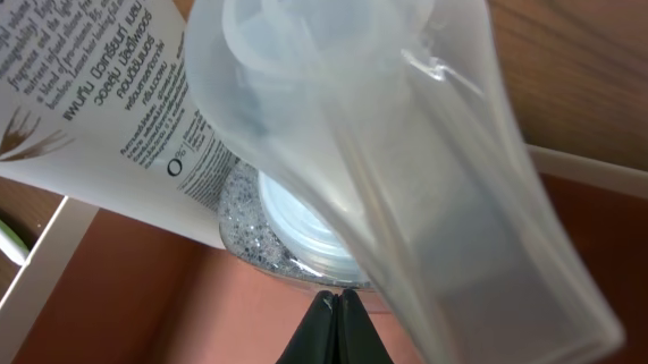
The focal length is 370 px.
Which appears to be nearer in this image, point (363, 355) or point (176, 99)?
point (363, 355)

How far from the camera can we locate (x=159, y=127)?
0.091 m

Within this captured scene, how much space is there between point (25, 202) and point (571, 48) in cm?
35.6

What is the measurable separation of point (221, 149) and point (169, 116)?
0.022 meters

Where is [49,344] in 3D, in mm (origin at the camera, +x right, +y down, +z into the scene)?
(-98, 58, 132)

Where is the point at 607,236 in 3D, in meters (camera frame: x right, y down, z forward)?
(0.104, 0.020, 0.131)

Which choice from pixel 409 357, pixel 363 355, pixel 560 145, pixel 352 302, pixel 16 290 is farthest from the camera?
pixel 560 145

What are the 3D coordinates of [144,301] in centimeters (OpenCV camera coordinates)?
(-8.6, 5.7, 17.7)

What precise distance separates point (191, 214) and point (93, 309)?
7.0 centimetres

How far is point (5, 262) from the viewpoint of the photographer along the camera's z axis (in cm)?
22.1

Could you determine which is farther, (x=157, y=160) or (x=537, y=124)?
(x=537, y=124)

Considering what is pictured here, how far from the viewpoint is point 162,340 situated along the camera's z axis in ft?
0.627

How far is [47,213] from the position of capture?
231mm

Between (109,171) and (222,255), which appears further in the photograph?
(222,255)

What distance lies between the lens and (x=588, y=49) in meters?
0.221

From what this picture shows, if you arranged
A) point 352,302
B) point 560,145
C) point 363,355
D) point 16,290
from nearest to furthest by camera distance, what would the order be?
point 363,355 → point 352,302 → point 16,290 → point 560,145

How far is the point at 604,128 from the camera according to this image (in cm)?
20.1

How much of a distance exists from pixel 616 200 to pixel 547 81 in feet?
0.434

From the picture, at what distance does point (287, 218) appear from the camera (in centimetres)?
9.4

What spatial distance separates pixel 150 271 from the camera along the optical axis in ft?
0.576

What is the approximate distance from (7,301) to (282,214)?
0.324 ft

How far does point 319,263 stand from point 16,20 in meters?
0.076

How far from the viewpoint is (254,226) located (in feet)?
0.335
